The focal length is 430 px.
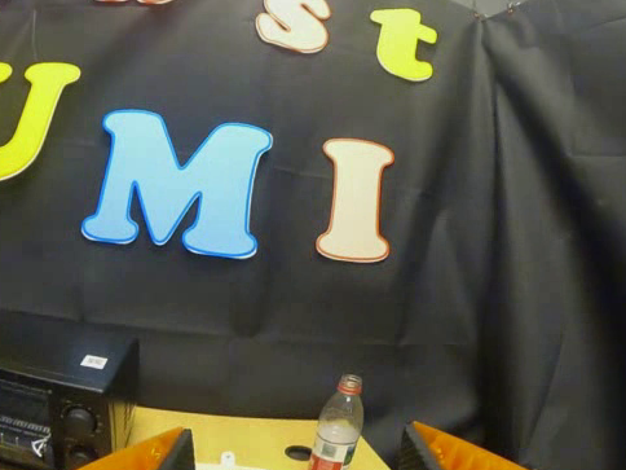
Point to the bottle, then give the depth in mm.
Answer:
(335,439), 443 mm

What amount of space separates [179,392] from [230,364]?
0.382 ft

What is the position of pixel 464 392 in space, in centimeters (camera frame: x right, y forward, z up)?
(33.4, 79.8, -38.2)

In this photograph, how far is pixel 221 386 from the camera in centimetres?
70.7

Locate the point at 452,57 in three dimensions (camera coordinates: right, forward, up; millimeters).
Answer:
(372, 973, 539)

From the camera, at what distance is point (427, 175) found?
0.886m

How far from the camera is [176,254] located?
715 mm

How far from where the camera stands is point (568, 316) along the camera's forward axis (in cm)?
68.7

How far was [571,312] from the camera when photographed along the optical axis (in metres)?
0.686

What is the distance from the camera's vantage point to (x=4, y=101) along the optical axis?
24.71 inches

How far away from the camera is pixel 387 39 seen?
0.920 metres

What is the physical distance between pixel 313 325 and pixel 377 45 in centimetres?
74.6

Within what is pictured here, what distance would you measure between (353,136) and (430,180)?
0.201 metres

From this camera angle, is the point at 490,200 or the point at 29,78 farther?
the point at 490,200

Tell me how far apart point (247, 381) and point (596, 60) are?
1088 mm

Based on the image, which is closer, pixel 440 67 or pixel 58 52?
pixel 58 52

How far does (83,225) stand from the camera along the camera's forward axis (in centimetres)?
66.6
